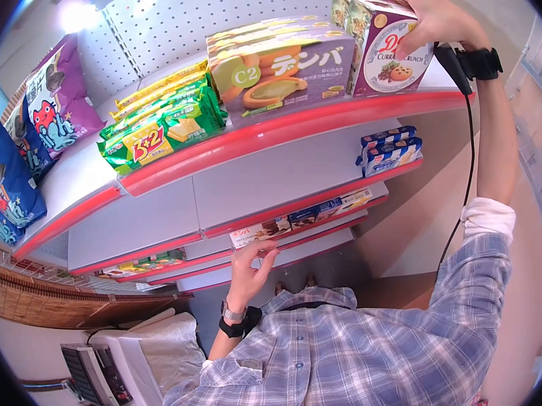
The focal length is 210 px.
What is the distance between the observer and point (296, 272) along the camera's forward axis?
1488mm

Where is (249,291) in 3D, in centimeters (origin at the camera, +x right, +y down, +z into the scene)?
(-4.0, 16.2, 35.7)

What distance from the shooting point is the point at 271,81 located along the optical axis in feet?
0.602

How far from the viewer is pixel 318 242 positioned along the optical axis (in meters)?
1.395

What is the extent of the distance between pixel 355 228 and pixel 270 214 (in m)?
1.111

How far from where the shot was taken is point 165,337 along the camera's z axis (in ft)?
2.926

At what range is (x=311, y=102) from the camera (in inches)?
8.88

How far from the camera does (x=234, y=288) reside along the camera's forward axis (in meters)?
0.368

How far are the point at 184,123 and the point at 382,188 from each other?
0.797 meters

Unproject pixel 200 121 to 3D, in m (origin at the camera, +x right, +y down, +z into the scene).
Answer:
(-0.077, -0.087, 0.203)

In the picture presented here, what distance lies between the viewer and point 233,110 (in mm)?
205

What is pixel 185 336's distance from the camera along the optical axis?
1126 millimetres

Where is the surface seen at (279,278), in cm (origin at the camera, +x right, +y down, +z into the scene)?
(5.9, 57.3, 151.0)

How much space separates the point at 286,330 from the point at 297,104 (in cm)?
36.1

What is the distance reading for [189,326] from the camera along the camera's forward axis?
1177mm
